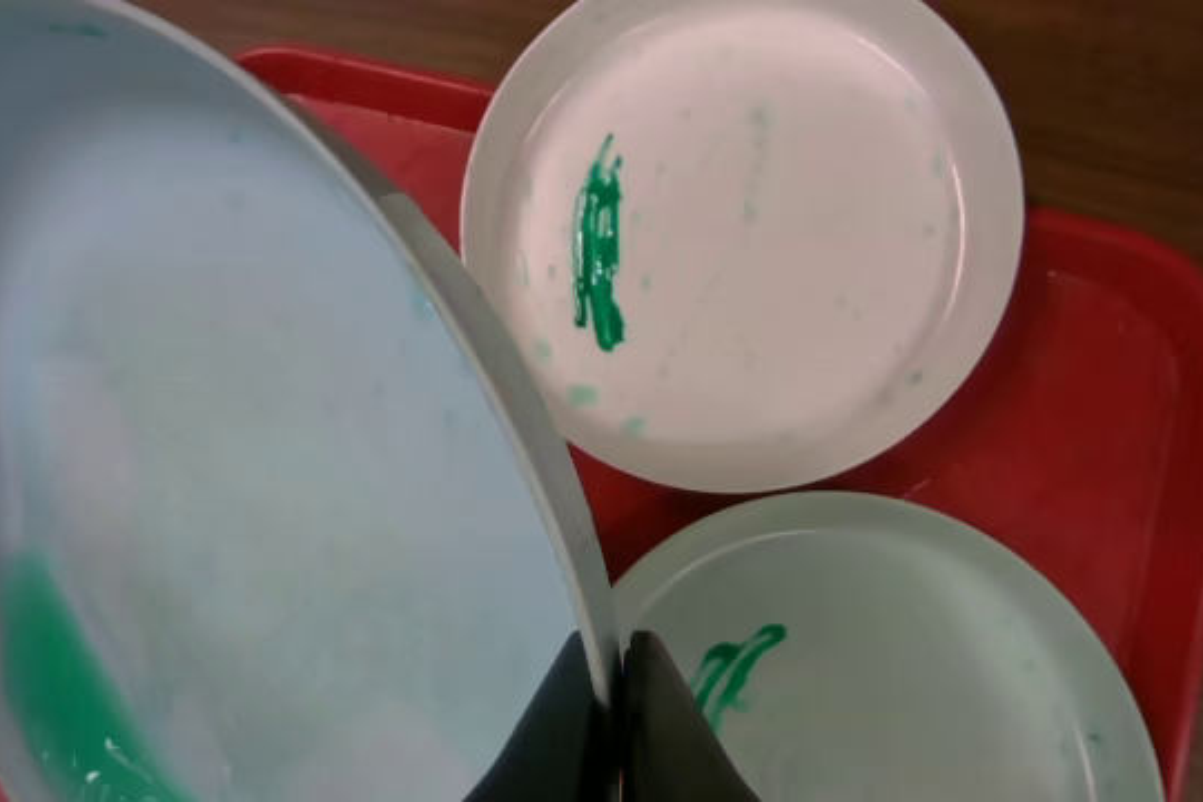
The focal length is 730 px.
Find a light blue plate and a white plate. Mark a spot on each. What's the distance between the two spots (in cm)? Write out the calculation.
Light blue plate: at (235, 444), depth ≈ 12.9 cm
White plate: at (800, 123), depth ≈ 25.3 cm
Gap across the image ≈ 17.0 cm
Depth gap = 25.3 - 12.9 = 12.4 cm
Total distance = sqrt(gap across the image^2 + depth gap^2) = sqrt(17.0^2 + 12.4^2) = 21.0 cm
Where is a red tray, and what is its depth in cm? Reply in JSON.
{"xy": [1077, 455], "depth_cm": 24.6}
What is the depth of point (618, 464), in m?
0.25
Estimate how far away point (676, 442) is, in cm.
25.4
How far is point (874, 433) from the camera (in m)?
0.23
